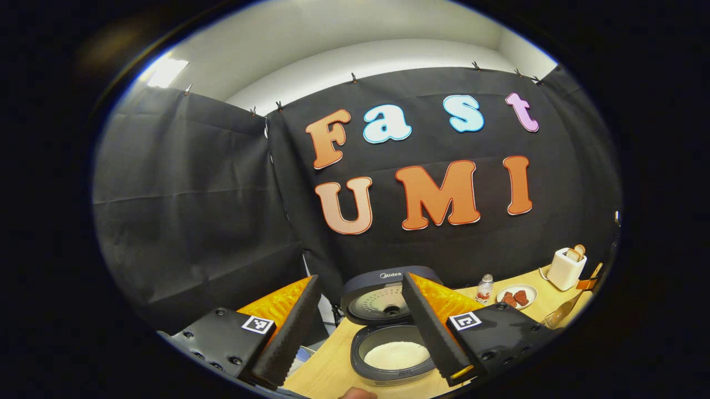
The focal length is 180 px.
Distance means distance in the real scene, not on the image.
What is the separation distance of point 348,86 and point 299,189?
0.784 meters

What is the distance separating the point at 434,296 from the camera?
101 millimetres

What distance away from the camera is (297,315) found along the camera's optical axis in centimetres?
8.5

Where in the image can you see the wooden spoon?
(560, 315)

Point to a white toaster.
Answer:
[566, 269]

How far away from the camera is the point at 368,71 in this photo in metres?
0.827

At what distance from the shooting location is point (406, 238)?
0.803 metres

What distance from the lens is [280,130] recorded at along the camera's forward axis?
3.500 feet

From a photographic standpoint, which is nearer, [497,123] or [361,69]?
[497,123]

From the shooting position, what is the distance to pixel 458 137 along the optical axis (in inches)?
25.63

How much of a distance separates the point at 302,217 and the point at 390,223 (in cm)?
56.5

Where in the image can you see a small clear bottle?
(485,288)

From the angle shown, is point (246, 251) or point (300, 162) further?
point (300, 162)

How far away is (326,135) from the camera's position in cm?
93.2

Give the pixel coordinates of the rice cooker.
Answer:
(388, 338)

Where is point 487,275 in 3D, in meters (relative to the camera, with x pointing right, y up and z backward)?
(0.496, -0.319, -0.476)

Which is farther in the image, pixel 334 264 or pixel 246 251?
pixel 334 264

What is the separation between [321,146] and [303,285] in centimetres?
94.1

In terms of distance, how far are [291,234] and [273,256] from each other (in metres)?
0.241

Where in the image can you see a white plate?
(517, 297)

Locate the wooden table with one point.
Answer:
(327, 371)

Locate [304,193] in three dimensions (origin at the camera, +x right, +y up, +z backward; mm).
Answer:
(-323, 54, -1078)

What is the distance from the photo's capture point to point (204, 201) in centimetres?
53.5
